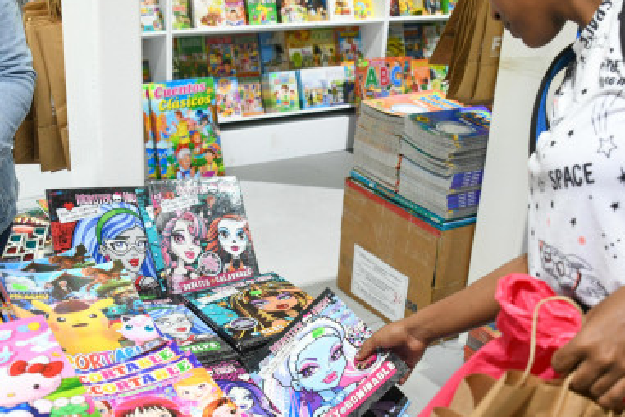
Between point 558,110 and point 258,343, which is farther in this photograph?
point 258,343

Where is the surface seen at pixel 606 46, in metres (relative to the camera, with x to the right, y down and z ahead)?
(0.36, -0.20, 1.05)

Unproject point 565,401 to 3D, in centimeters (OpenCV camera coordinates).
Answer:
(28, 21, 89)

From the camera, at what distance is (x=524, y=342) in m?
1.03

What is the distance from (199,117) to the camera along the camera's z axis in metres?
3.98

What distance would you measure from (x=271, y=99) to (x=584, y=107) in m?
4.24

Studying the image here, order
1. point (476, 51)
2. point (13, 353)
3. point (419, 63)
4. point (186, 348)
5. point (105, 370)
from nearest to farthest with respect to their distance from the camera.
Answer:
point (13, 353) < point (105, 370) < point (186, 348) < point (476, 51) < point (419, 63)

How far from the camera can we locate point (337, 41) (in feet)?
18.1

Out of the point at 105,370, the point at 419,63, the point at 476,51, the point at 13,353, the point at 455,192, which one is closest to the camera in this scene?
the point at 13,353

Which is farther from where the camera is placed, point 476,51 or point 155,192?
point 476,51

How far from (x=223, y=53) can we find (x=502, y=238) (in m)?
2.66

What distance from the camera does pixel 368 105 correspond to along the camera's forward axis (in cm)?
338

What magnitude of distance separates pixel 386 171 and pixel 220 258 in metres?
1.48

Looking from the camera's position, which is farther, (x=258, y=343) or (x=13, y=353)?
(x=258, y=343)

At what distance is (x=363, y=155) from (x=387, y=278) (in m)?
0.52

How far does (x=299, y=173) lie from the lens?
5009 millimetres

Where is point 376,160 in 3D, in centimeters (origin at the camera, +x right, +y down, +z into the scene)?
(26, -19, 339)

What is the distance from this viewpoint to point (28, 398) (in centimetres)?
102

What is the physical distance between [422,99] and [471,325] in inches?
90.2

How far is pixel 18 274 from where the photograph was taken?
64.1 inches

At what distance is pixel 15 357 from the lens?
1.11 m

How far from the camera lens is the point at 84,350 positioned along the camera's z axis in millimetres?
1399

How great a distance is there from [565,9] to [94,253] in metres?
1.11
